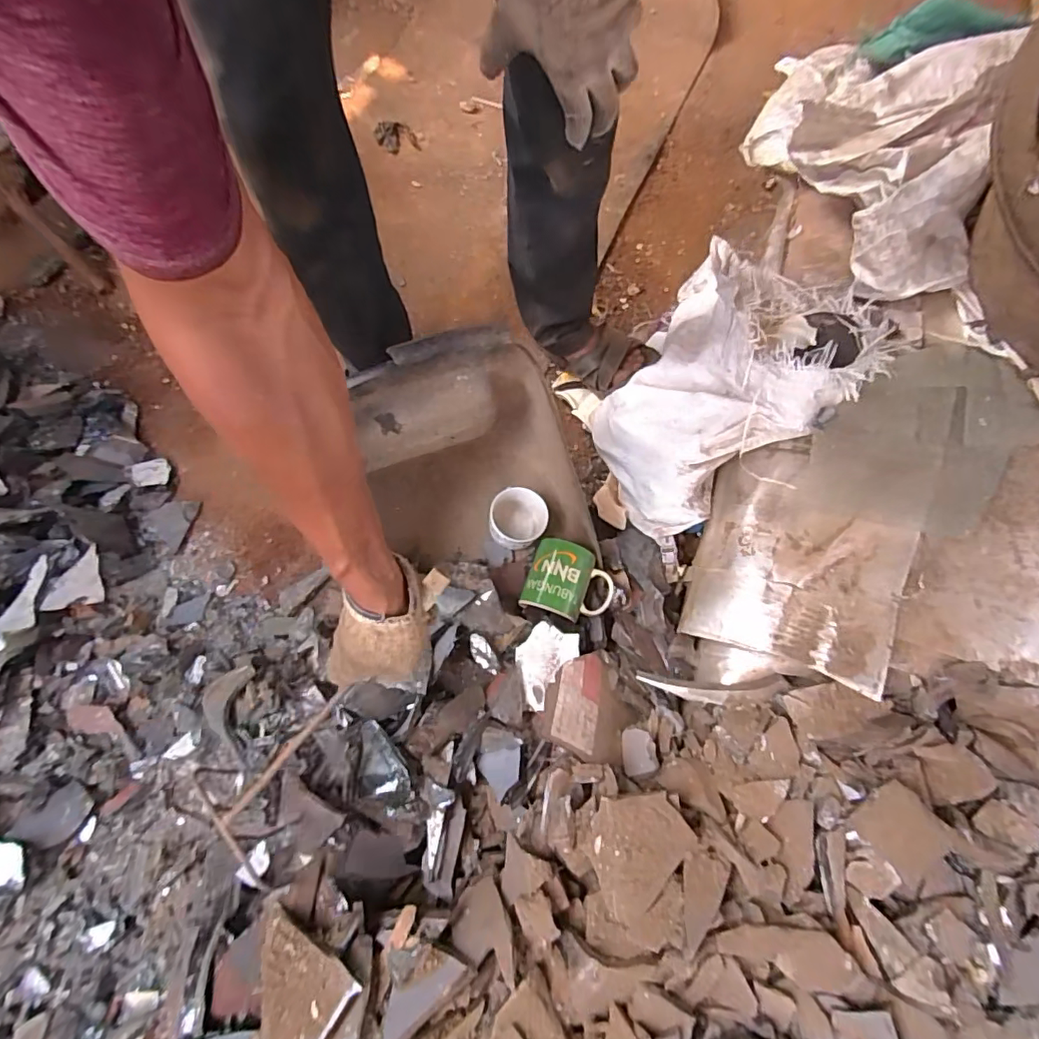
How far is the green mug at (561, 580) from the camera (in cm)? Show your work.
Opposite edges: (528, 569), (613, 597)
Physical size ≈ 12.3 cm
Size in pixels = √((613 - 528)² + (597 - 569)²) = 89 px
Focal length ≈ 550 px
Distance from the camera = focal length · physical size / size in pixels = 550 · 12.3 / 89 = 76.0 cm
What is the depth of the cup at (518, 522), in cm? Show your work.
Opposite edges: (518, 486), (518, 550)
Physical size ≈ 9.2 cm
Size in pixels = 550 - 486 = 64 px
Distance from the camera = focal length · physical size / size in pixels = 550 · 9.2 / 64 = 79.1 cm
